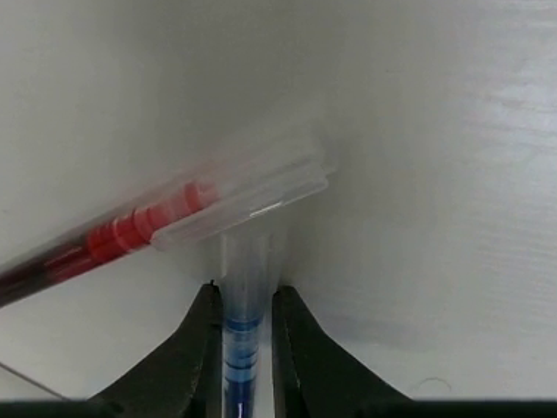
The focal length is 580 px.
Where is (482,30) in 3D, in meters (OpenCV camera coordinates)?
(0.034, -0.030, 0.097)

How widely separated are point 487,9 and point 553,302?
0.07 m

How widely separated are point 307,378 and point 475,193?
0.06 meters

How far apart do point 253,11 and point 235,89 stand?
16mm

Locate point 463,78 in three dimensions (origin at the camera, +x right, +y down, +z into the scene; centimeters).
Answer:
(3.3, -2.3, 10.3)

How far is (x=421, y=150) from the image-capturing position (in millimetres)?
114

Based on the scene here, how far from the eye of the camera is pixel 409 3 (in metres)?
0.10

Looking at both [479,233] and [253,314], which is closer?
[479,233]

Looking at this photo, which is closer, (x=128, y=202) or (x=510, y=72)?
(x=510, y=72)

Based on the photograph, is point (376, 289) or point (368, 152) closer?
point (368, 152)

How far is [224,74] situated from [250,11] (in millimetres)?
14

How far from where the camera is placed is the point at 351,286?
0.14m

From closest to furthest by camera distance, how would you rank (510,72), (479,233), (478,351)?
(510,72)
(479,233)
(478,351)

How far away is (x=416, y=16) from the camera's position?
0.10 meters

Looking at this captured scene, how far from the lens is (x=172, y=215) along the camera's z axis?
136mm

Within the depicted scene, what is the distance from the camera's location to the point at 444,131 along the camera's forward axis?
110 millimetres

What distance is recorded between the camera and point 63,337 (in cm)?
17.8

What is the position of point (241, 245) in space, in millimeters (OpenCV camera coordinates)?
(-9, 9, 137)

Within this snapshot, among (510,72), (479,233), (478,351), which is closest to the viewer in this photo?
(510,72)

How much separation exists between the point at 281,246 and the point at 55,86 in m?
0.06

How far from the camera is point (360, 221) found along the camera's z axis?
12.8 centimetres

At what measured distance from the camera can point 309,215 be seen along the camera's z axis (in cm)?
12.9

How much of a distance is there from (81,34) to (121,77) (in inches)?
0.43
